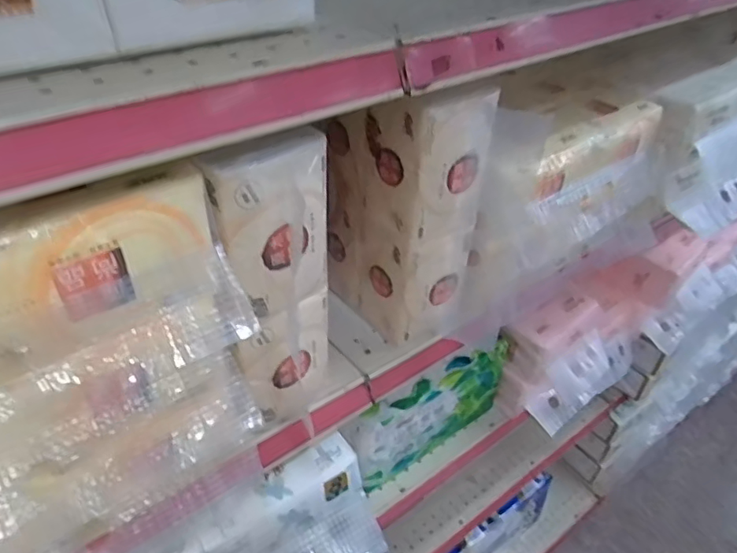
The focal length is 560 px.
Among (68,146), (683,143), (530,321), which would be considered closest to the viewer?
(68,146)

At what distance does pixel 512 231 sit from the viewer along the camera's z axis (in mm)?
555

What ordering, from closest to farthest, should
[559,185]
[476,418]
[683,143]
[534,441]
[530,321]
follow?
[559,185] → [683,143] → [530,321] → [476,418] → [534,441]

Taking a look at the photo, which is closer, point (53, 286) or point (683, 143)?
point (53, 286)

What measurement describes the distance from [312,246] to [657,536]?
168.8 centimetres

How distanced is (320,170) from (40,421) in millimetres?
232

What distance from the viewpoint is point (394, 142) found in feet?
1.520

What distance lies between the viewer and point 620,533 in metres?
1.556

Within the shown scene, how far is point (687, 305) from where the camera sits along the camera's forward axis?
41.21 inches

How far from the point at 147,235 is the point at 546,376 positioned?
2.278 feet

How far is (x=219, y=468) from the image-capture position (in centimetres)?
42.7

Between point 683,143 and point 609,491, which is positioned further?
point 609,491

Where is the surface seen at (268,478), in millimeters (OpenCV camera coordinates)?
(-93, 187, 514)

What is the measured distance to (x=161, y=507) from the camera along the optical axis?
1.313ft

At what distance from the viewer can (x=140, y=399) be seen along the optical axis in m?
0.364

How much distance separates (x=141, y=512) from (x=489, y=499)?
0.948 meters

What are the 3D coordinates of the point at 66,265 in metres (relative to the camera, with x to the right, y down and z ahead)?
(-0.157, -0.006, 0.289)

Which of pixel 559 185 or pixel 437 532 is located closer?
pixel 559 185

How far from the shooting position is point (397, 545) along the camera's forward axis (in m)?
1.054

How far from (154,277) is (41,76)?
118mm

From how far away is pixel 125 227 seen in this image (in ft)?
0.987

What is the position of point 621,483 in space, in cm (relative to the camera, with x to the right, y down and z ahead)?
(70.4, 57.5, 154.7)

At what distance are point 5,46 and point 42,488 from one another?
0.257 metres
